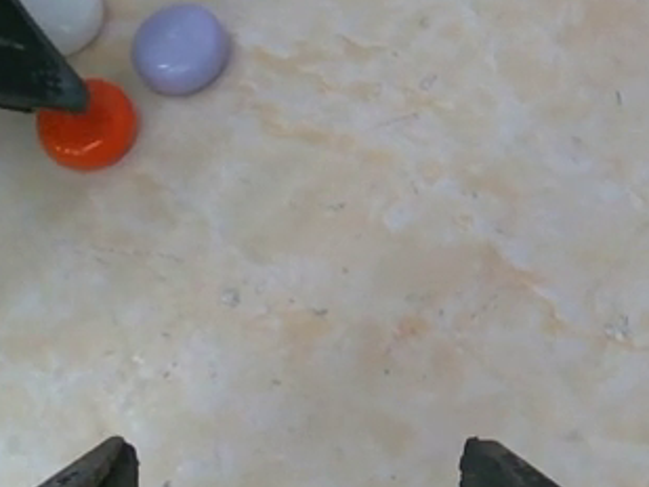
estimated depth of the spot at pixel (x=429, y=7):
44.1 cm
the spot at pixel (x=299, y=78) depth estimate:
43.3 cm
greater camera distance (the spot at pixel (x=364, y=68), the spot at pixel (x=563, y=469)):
the spot at pixel (x=364, y=68)
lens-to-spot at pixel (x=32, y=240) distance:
41.2 cm
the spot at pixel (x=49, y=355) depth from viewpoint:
38.1 cm
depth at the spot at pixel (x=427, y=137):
40.5 cm
